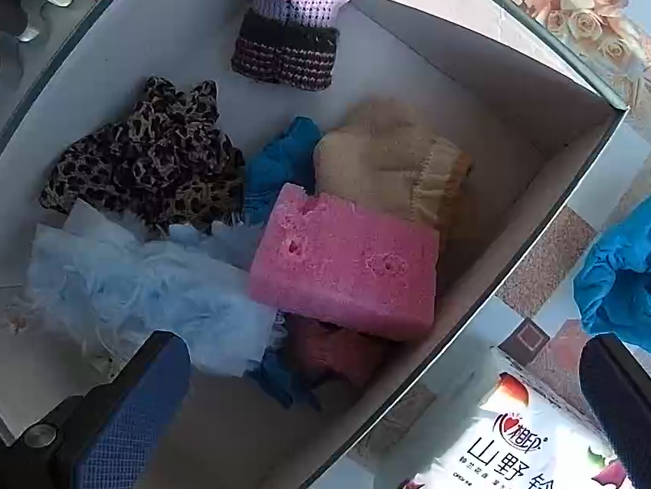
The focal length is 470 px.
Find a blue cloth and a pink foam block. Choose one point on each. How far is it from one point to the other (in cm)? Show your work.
Blue cloth: pixel (647, 279), depth ≈ 21.3 cm
Pink foam block: pixel (337, 262), depth ≈ 17.5 cm
Gap across the image ≈ 15.4 cm
Depth gap = 21.3 − 17.5 = 3.8 cm
Distance = √(gap across the image² + depth gap²) = √(15.4² + 3.8²) = 15.9 cm
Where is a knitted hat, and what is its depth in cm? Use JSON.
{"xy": [290, 37], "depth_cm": 21.8}
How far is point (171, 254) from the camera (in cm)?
19.1
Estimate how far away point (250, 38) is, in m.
0.22
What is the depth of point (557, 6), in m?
0.26
